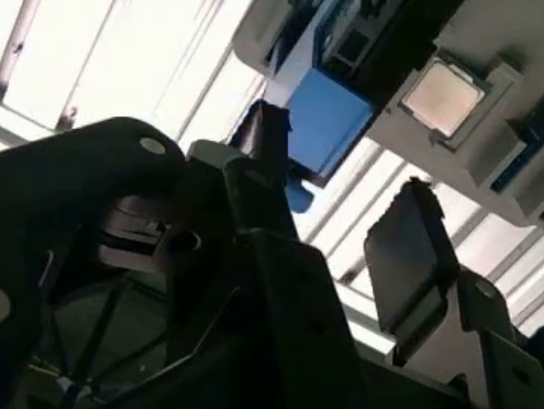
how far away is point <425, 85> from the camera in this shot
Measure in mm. 312 millimeters
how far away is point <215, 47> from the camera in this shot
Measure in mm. 325 millimeters
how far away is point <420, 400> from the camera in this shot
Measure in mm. 87 millimeters
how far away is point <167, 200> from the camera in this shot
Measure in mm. 103 millimeters
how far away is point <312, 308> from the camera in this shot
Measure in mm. 83 millimeters
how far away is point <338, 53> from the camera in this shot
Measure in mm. 163 millimeters
